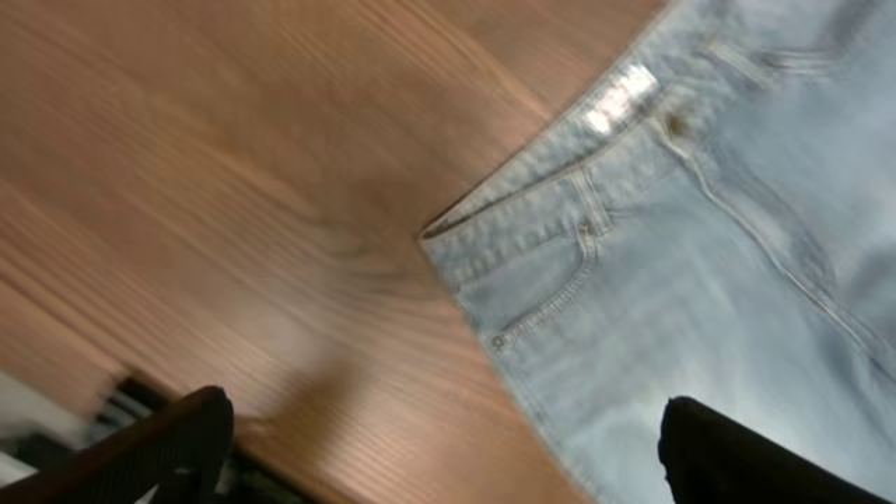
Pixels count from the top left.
What's the planar correction from the current tool axis to the waistband in millimetres? 179mm right / 62mm up
Could you work out how far sideways the hand has to go to line up with the denim in millimetres? 161mm right
How much should the hand move in the plane normal to the approach direction to point right at the small white label in millimetres? 130mm right / 40mm up
Going 110mm along the direction the fingers point: short of the waistband still? yep
Along the direction of approach, how far does the denim lie ahead of the tips in millimetres? about 234mm
